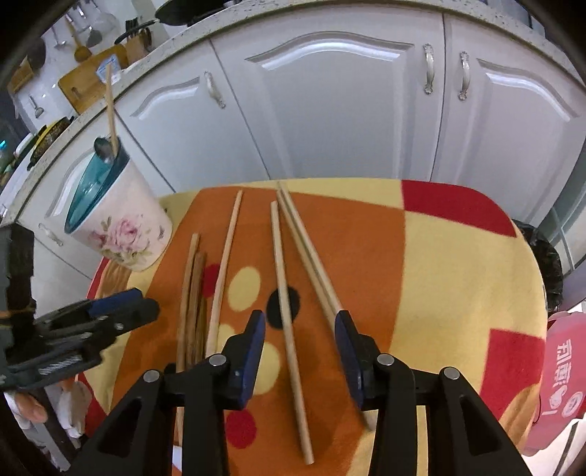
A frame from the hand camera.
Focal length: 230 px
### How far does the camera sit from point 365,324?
154 mm.

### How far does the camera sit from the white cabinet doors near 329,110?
392 mm.

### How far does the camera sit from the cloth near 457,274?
150 mm.

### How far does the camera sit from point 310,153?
514 mm.

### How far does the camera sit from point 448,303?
142 mm.

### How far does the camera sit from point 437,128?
340 mm.

